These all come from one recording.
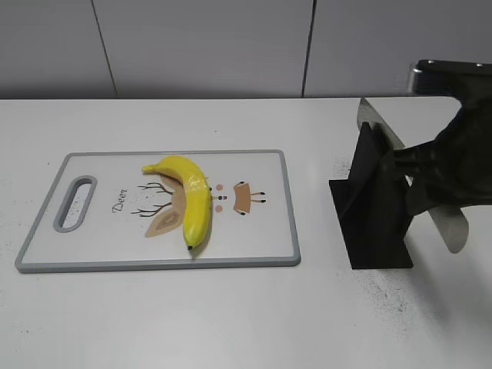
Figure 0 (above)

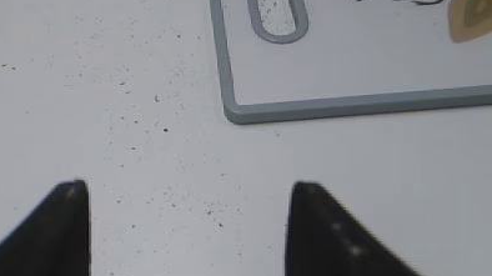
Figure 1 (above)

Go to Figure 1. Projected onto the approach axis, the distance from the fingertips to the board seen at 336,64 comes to 10.9 inches.
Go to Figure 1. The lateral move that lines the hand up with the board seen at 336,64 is 3.9 inches right.
